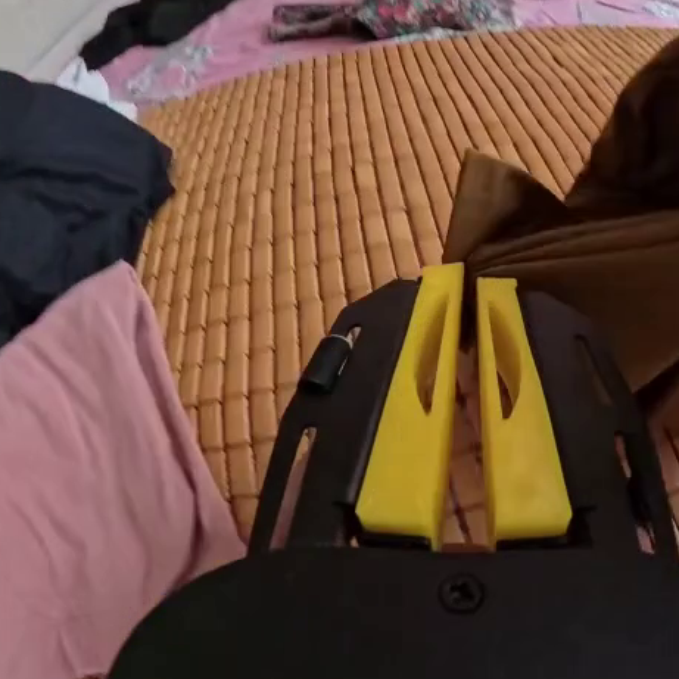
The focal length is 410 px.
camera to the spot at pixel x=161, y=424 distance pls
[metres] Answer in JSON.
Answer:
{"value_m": 0.403}
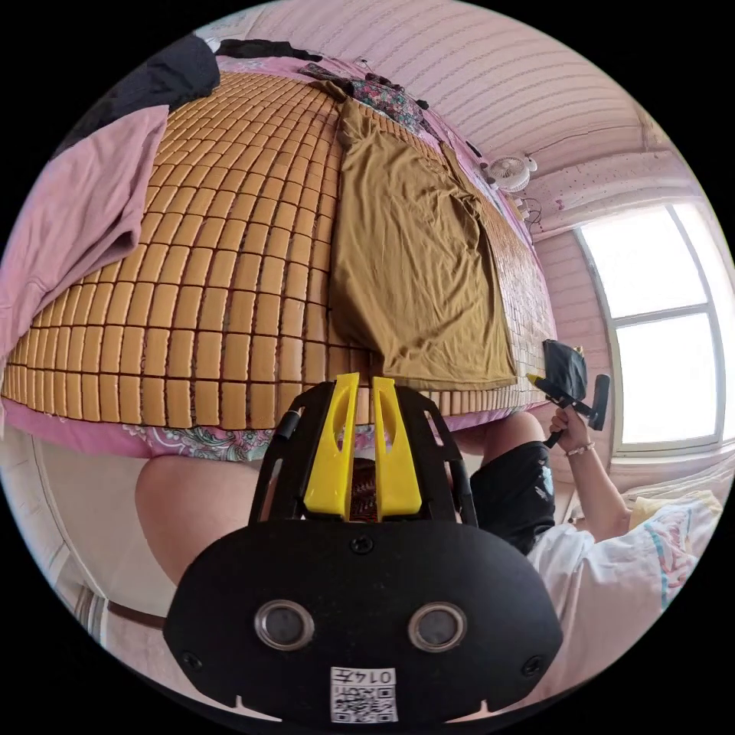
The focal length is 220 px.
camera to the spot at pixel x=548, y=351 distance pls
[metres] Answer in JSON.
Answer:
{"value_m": 0.807}
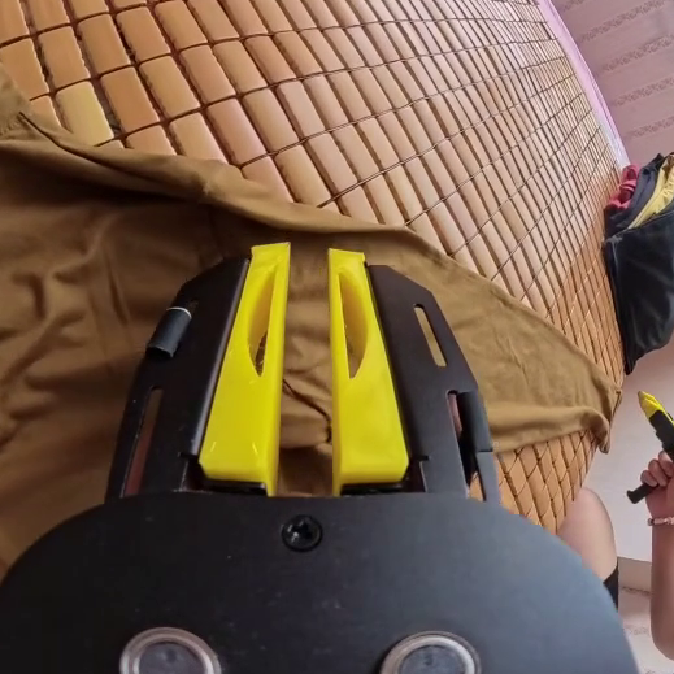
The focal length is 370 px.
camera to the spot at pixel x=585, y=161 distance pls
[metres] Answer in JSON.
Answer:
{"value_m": 0.535}
